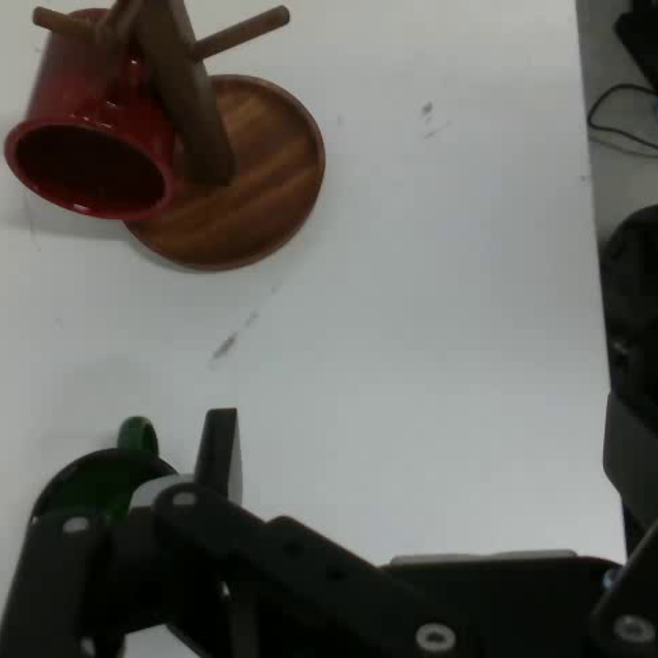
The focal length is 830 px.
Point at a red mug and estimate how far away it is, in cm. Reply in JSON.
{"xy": [92, 144], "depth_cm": 55.0}
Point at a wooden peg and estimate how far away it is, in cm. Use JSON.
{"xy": [241, 33], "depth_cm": 41.3}
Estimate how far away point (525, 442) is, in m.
0.506
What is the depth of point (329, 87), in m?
0.603
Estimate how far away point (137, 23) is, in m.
0.413
